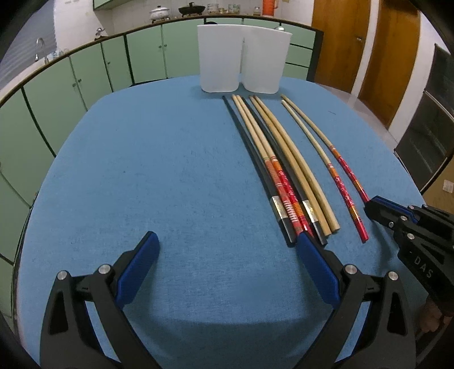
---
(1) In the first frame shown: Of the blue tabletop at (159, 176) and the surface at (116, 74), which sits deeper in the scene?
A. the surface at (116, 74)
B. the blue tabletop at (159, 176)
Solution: A
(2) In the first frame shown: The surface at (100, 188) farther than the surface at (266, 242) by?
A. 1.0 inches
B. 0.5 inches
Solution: A
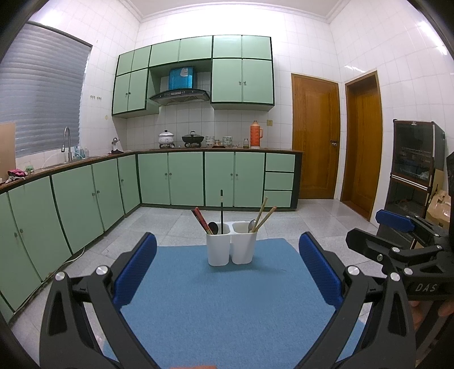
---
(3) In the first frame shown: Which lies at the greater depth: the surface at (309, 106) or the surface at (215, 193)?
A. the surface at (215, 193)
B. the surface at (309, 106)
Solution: B
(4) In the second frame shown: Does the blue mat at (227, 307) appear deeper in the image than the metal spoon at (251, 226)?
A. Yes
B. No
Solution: B
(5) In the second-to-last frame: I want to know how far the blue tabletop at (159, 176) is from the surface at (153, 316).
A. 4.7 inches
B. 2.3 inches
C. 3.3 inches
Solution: A
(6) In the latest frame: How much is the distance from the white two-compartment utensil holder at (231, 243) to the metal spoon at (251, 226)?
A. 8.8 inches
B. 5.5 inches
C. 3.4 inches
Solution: C
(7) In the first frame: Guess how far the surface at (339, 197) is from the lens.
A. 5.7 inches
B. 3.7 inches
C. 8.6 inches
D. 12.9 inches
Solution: A
